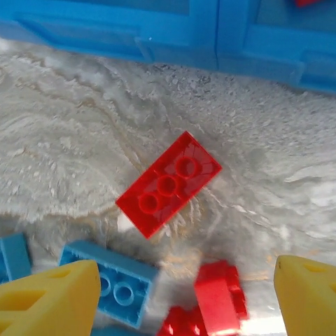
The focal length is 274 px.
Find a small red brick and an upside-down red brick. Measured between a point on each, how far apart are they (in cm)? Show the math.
Small red brick: pixel (218, 295), depth ≈ 15.1 cm
Upside-down red brick: pixel (169, 183), depth ≈ 16.9 cm
Offset in the image plane ≈ 6.7 cm
Depth offset = 16.9 − 15.1 = 1.8 cm
Distance = √(offset in the image plane² + depth offset²) = √(6.7² + 1.8²) = 6.9 cm
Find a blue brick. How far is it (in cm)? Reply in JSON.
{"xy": [116, 280], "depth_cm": 17.5}
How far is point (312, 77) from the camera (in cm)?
14.0
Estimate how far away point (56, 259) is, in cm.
20.4
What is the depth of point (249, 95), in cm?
18.0
